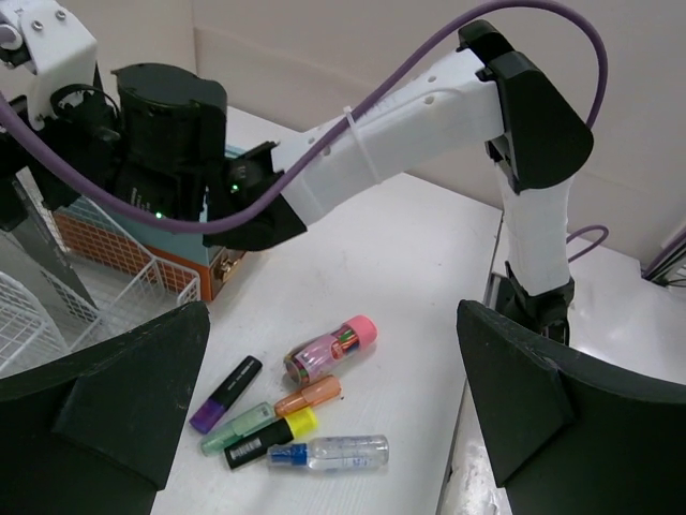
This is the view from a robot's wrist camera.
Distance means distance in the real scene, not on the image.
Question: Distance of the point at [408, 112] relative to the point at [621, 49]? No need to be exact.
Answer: approx 21in

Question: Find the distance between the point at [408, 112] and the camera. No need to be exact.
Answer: Its depth is about 12in.

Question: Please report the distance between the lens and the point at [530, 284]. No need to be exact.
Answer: Roughly 20in.

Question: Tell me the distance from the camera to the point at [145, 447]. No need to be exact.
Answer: About 4in.

